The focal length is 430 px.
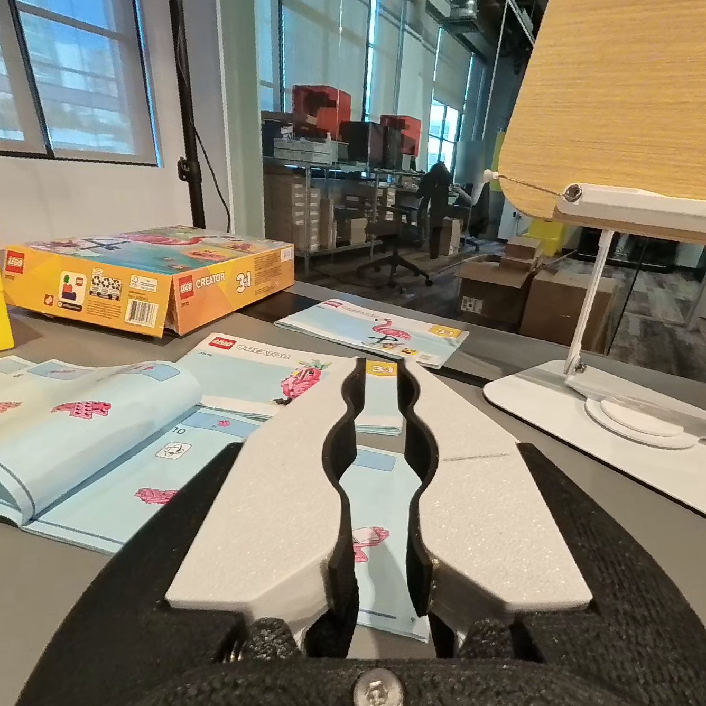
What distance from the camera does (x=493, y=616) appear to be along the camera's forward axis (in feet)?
0.19

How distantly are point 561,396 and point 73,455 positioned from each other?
365 millimetres

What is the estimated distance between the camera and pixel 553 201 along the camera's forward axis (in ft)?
1.09

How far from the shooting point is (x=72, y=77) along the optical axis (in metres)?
2.87

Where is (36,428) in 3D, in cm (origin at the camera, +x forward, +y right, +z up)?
(23.4, -16.5, -4.2)

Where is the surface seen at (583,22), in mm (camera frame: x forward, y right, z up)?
(331, 172, 239)

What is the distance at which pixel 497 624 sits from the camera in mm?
55

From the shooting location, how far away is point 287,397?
1.116 feet

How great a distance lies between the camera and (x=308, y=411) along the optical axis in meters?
0.11

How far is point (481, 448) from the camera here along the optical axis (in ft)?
0.30

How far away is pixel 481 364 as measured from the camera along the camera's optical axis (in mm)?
434

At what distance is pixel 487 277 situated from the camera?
284.7cm

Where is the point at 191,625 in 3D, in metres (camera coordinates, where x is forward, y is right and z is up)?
(0.059, -0.023, -0.040)
